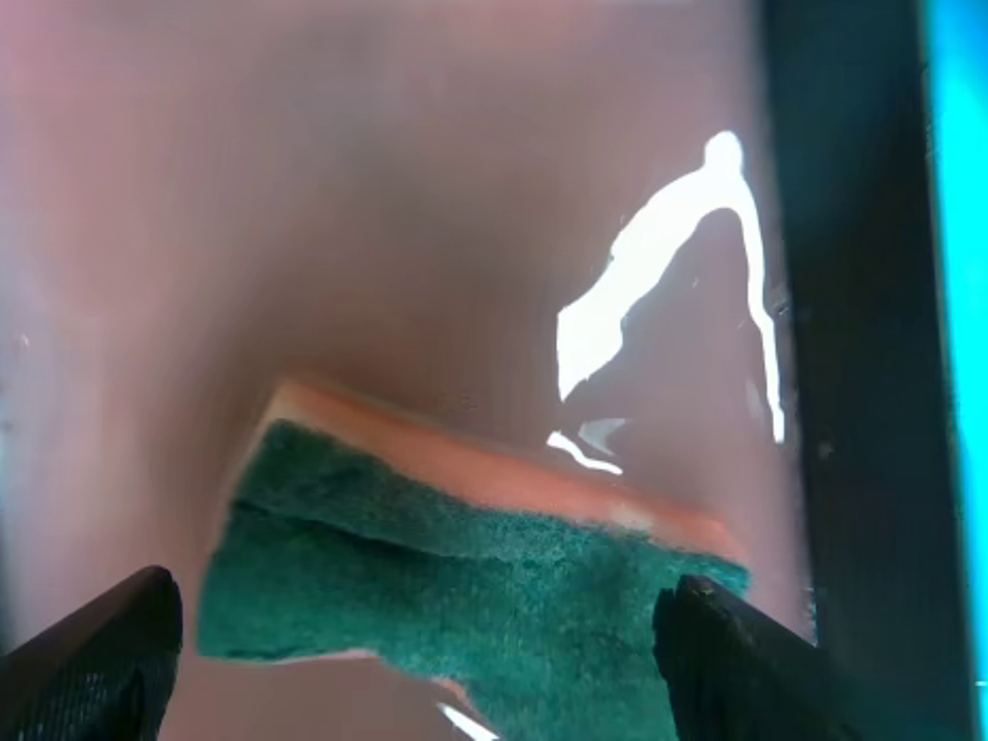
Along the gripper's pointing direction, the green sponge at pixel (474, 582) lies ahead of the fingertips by two centimetres.
